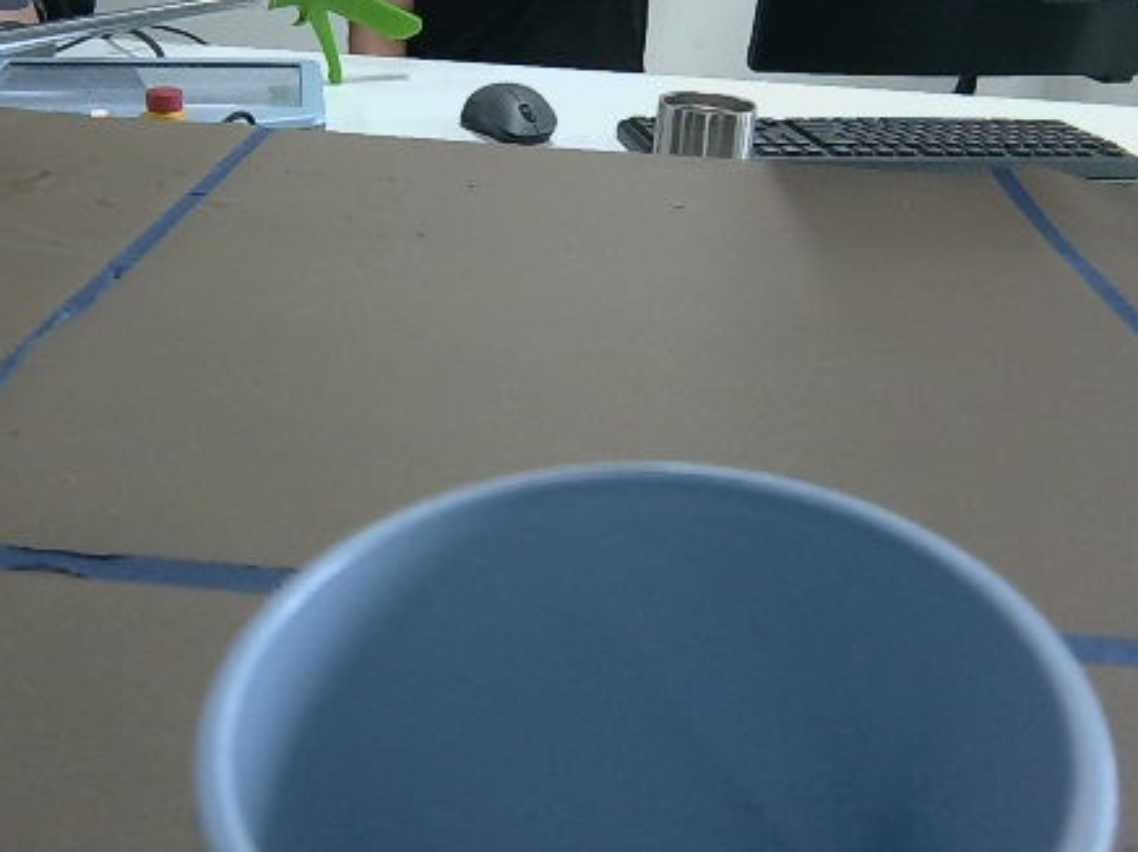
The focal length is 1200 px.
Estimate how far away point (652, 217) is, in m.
0.563
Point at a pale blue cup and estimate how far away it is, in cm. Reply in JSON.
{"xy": [649, 673], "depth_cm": 15.0}
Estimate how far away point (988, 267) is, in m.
0.524
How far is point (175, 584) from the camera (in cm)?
28.7
